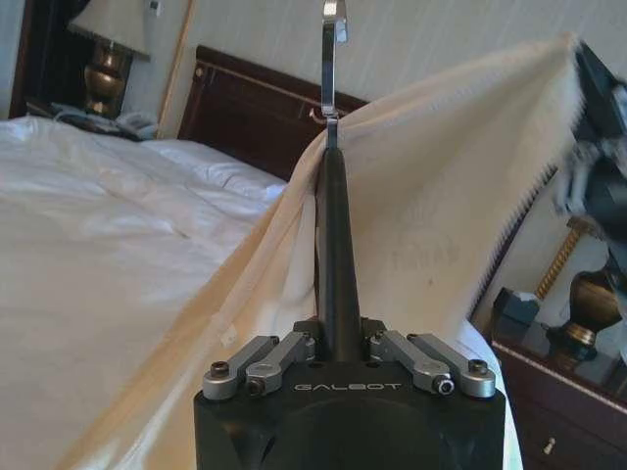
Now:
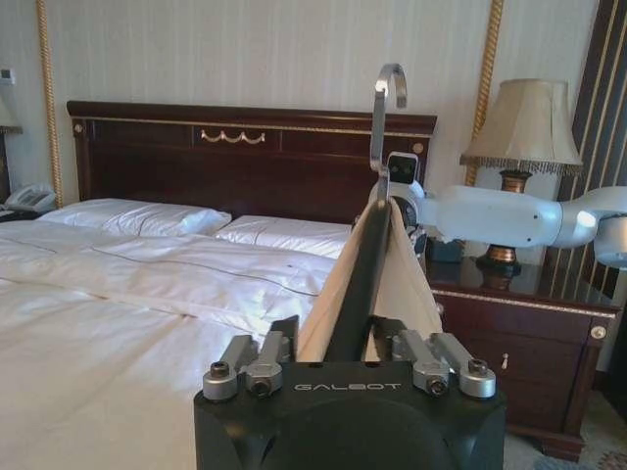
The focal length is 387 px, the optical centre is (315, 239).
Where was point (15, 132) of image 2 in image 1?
[143, 60]
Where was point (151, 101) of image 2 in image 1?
[273, 67]
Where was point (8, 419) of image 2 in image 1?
[89, 320]
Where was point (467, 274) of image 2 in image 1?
[533, 339]
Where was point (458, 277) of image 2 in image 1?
[522, 338]
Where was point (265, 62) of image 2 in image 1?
[396, 61]
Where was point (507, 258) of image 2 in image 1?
[585, 340]
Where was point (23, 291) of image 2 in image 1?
[118, 205]
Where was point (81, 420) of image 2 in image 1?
[151, 347]
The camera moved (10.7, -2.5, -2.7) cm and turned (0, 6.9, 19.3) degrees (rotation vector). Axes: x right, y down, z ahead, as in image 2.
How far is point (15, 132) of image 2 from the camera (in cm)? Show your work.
Match in image 1: (143, 60)
Lens distortion: small
Corrected for the turn = (143, 60) rotated by (0, -6.9, -19.3) degrees = (30, 127)
Disparity in x = 30 - 15 = 15 px
Pixels from centre = 30 - 315 = -285 px
Depth = (focal length * move right - pixels from centre * move ahead) / disparity = (387 * 10.7 - (-285) * (-2.7)) / 15 = (4140.9 - 769.5) / 15 = 3371.4 / 15 = 224.8 cm
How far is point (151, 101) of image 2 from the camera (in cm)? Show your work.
Match in image 1: (273, 67)
Lens distortion: small
Corrected for the turn = (273, 67) rotated by (0, -6.9, -19.3) degrees = (169, 94)
Disparity in x = 169 - 151 = 18 px
Pixels from centre = 169 - 315 = -146 px
Depth = (focal length * move right - pixels from centre * move ahead) / disparity = (387 * 10.7 - (-146) * (-2.7)) / 18 = (4140.9 - 394.2) / 18 = 3746.7 / 18 = 208.1 cm
